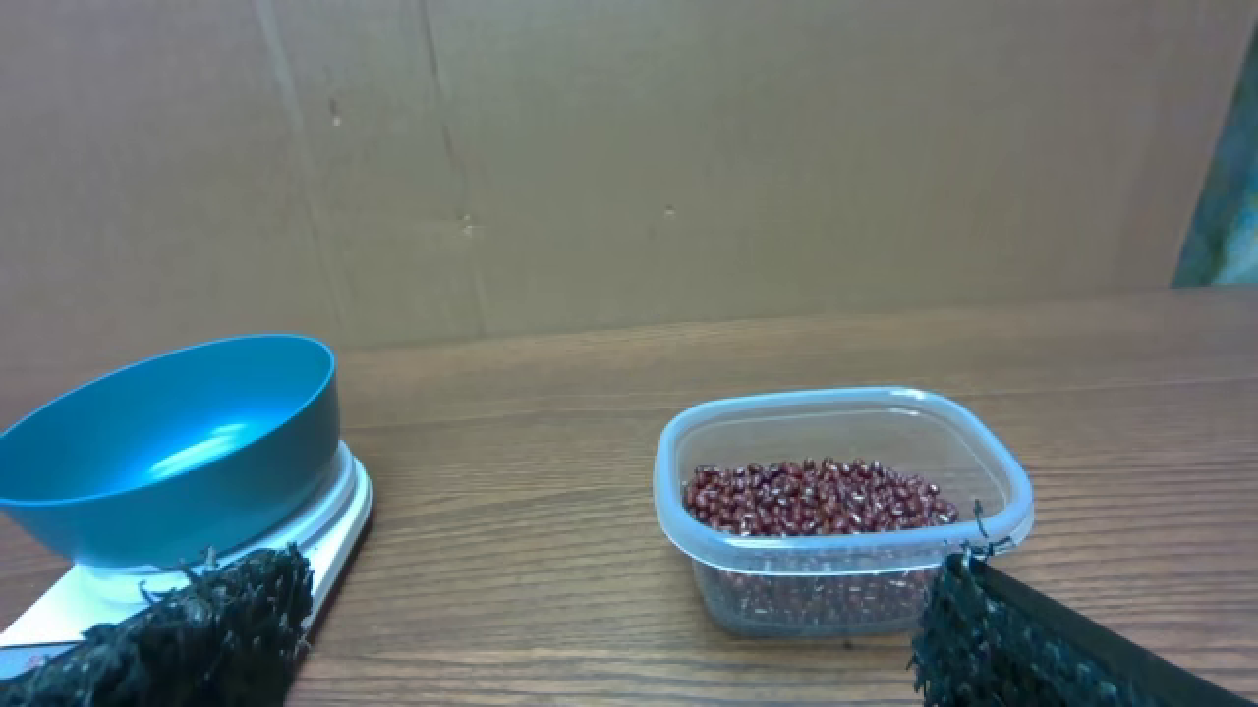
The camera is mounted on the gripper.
how wide would u say the bowl near (x=800, y=586) is
(A) 0.298 metres (B) 0.212 metres (C) 0.151 metres
Answer: (C)
Who's farther from the camera here, the white scale near (x=93, y=598) or the bowl near (x=800, y=586)?
(A) the bowl (B) the white scale
Answer: (B)
